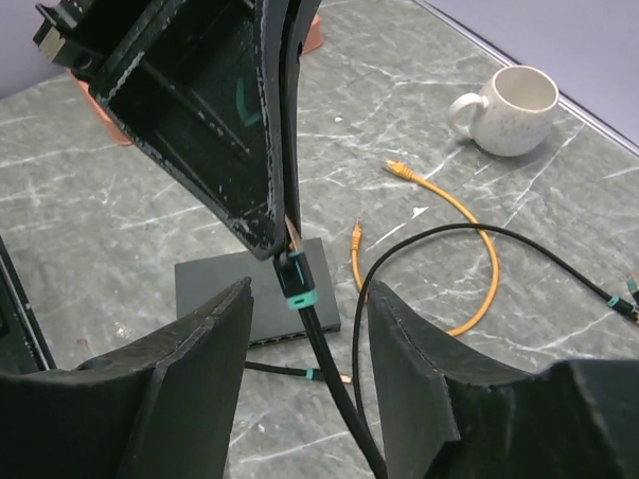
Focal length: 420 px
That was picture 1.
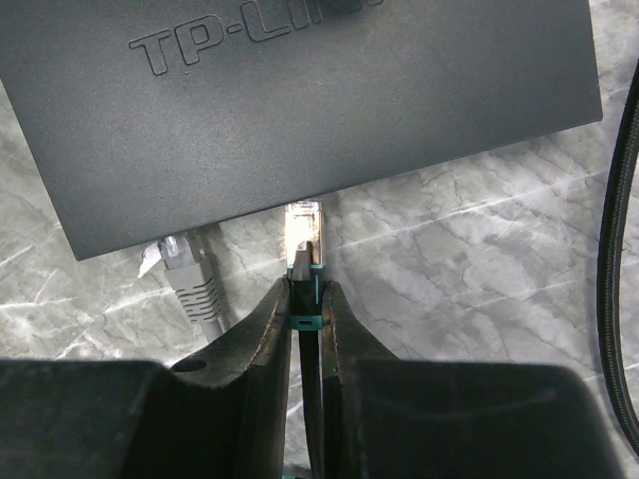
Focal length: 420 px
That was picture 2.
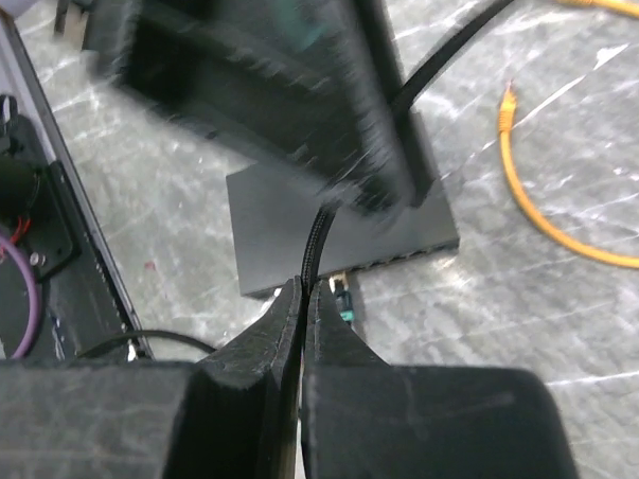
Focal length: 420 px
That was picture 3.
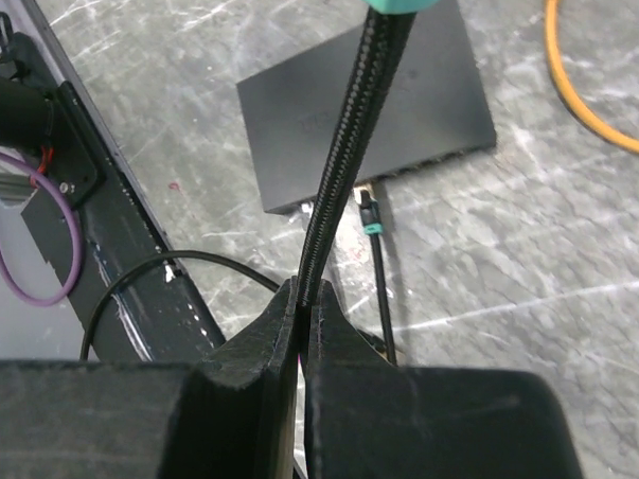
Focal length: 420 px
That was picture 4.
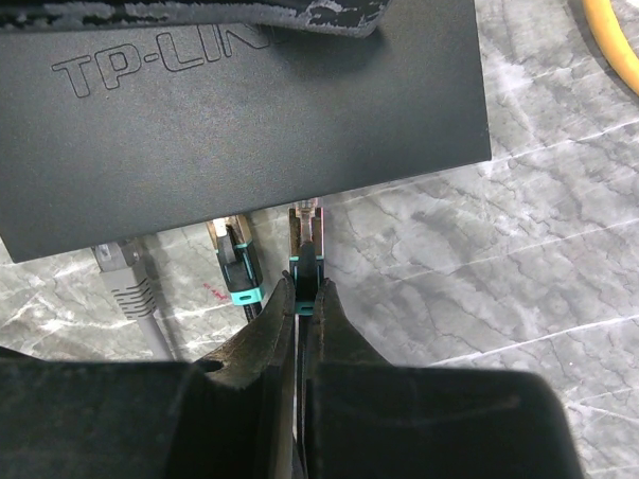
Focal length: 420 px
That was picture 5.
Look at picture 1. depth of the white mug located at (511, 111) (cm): 46.9
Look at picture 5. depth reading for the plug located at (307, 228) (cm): 13.7
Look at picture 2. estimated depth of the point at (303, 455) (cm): 17.1
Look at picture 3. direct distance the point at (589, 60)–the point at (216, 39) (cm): 30.7
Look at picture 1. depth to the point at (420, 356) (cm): 8.0
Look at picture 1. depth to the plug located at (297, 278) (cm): 16.2
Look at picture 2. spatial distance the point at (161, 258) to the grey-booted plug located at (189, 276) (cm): 1.8
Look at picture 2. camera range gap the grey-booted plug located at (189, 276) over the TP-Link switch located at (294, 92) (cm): 3.1
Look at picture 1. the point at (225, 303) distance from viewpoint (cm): 11.6
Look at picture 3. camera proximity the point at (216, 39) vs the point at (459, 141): point at (216, 39)
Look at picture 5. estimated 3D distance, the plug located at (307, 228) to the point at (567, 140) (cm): 9.3
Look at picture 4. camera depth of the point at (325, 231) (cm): 9.5
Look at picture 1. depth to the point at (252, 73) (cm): 14.7
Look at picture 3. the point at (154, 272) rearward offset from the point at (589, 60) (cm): 6.5
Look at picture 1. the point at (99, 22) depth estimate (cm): 13.8
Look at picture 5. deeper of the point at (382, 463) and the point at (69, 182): point at (69, 182)
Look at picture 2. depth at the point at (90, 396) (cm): 3.3
